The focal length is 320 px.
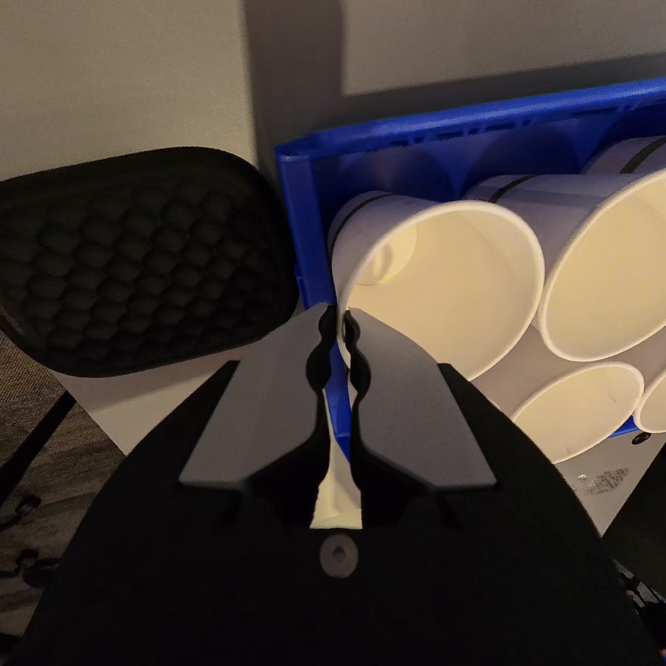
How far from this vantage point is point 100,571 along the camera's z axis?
0.050 metres

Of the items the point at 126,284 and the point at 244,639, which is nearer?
the point at 244,639

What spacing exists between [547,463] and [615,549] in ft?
4.231

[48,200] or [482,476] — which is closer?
[482,476]

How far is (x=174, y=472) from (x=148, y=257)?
0.161 metres

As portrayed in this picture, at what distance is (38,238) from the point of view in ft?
0.568

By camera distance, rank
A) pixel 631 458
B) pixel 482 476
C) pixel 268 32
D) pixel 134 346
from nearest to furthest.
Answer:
pixel 482 476 < pixel 268 32 < pixel 134 346 < pixel 631 458

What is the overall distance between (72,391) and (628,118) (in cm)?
43.6

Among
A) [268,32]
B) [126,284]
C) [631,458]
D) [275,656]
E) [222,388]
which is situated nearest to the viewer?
[275,656]

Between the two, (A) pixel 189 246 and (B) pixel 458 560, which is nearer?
(B) pixel 458 560

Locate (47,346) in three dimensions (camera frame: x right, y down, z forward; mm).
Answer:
(-179, 9, 206)

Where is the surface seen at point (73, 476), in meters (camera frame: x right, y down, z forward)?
(-0.981, 0.545, 1.232)

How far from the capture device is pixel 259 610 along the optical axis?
43 millimetres

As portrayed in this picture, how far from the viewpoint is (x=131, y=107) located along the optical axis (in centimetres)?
16.5

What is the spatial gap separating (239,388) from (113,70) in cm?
17.8

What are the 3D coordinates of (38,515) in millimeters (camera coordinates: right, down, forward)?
(-1183, 738, 1311)

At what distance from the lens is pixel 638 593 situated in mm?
3267

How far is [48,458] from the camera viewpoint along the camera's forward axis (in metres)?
1.165

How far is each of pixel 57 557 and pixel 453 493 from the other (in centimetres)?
215.2

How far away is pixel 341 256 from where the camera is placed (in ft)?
0.471

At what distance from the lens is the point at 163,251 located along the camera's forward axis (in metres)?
0.188

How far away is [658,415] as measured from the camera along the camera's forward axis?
0.207 metres

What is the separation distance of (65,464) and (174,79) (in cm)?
150.3
